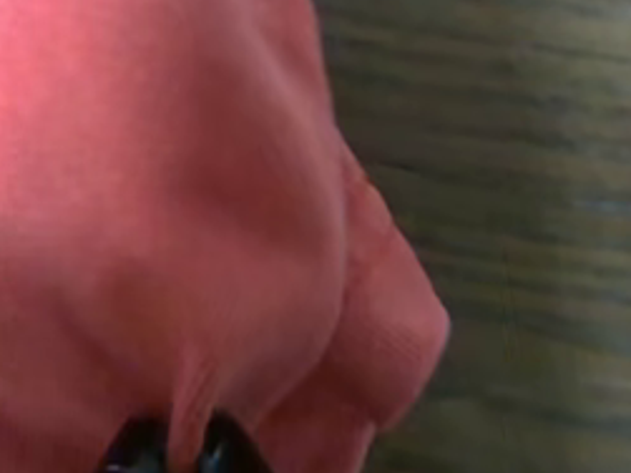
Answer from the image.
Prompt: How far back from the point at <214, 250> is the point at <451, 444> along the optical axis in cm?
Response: Around 2.8 centimetres

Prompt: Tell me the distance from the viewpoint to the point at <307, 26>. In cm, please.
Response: Around 9.8 centimetres

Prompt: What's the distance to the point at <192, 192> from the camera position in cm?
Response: Around 8.5 centimetres

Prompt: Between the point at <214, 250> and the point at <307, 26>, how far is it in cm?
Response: Around 3.1 centimetres

